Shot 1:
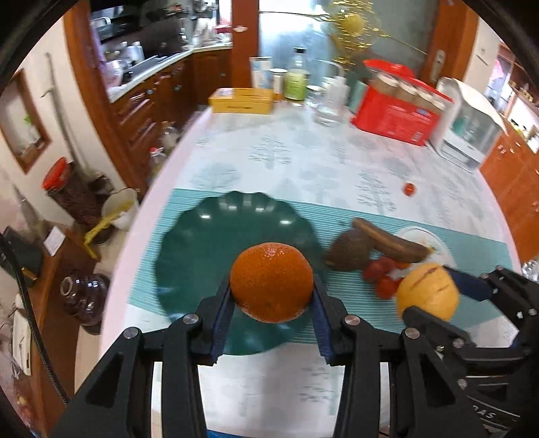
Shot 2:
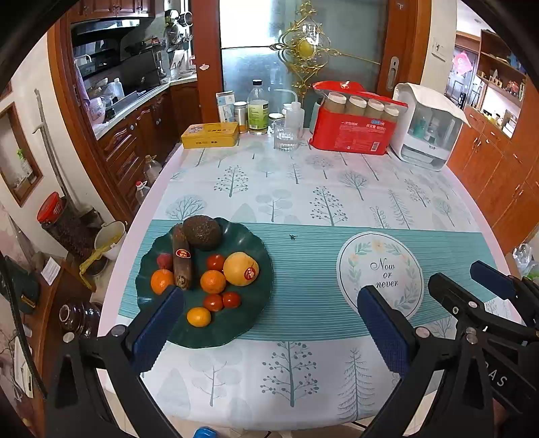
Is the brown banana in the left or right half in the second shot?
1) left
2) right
1)
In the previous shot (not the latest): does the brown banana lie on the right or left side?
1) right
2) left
1)
